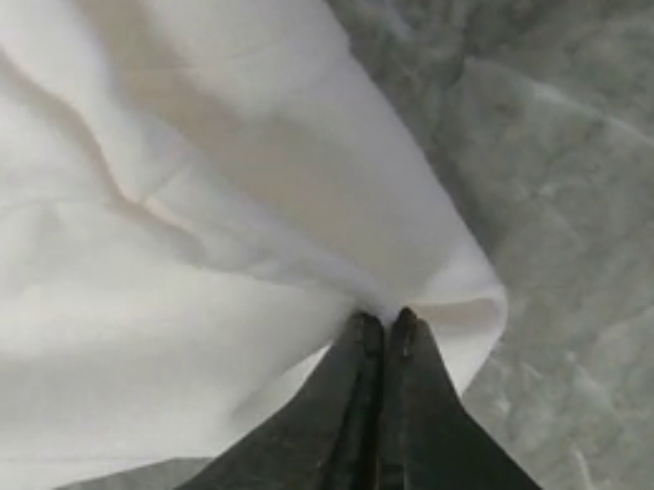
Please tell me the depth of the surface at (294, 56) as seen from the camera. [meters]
0.141

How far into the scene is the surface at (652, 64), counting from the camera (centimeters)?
15.0

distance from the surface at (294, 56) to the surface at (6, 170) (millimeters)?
45

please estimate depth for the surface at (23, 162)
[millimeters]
147

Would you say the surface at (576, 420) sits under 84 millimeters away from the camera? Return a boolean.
False

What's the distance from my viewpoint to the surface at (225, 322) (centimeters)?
16.5

